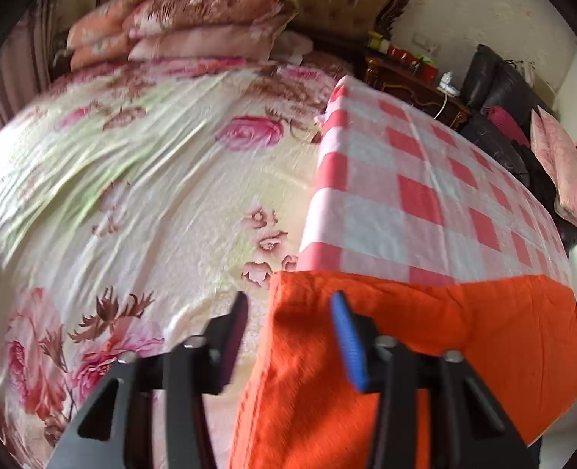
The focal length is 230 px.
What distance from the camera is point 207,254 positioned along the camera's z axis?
28.0cm

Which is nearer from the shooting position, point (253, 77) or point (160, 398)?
point (160, 398)

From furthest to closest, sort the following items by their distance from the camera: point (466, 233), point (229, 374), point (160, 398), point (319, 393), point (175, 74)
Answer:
point (175, 74) → point (466, 233) → point (160, 398) → point (319, 393) → point (229, 374)

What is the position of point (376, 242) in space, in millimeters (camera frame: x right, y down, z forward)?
(69, 6, 174)

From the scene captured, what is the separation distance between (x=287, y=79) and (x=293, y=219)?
55.6 cm

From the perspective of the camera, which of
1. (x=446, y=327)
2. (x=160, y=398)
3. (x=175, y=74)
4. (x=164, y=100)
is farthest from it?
(x=175, y=74)

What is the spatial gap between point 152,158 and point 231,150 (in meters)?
0.143

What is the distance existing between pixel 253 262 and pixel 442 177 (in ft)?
0.894

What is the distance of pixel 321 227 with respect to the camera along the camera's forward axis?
0.569 ft

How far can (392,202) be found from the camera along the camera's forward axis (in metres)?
0.203

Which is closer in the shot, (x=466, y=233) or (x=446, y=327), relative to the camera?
(x=446, y=327)

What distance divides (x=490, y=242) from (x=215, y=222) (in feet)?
1.192

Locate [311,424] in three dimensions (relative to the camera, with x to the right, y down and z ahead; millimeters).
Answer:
(12, 105, 98)

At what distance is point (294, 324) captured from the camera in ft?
0.419

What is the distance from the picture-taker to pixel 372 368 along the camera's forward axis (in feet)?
0.213

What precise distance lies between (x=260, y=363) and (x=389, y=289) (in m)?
0.094

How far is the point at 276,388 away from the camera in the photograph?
0.355 feet

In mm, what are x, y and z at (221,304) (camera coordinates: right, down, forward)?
(-76, 79, 252)

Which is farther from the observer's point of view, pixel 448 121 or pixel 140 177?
pixel 448 121

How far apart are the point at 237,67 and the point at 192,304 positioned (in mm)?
762

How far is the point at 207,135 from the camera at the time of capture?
0.397 meters

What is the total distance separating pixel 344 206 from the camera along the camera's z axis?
0.614 ft

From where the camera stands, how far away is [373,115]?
0.302 meters
